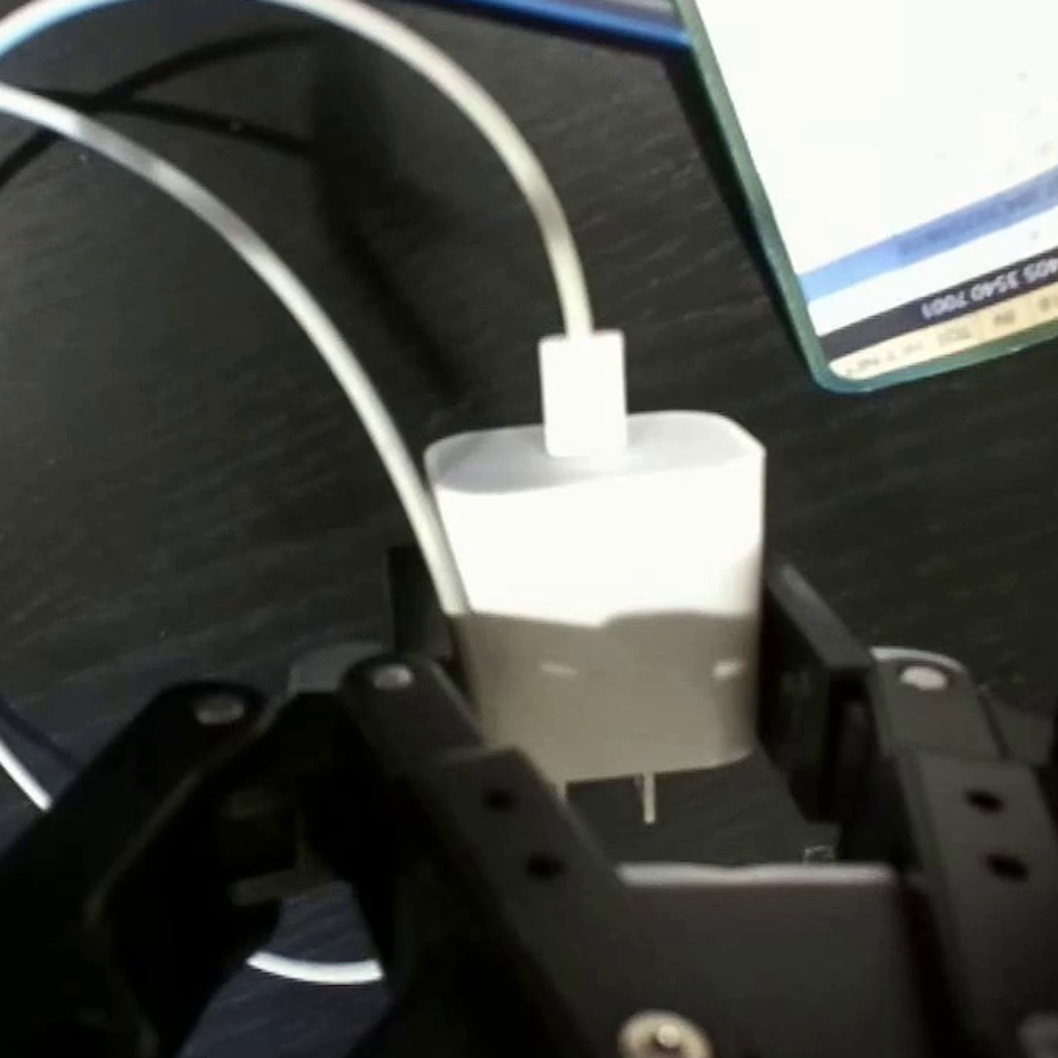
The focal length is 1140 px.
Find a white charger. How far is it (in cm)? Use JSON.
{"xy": [599, 503], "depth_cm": 14.9}
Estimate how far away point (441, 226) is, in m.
0.20
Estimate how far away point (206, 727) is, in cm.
11.4
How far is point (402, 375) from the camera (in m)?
0.21
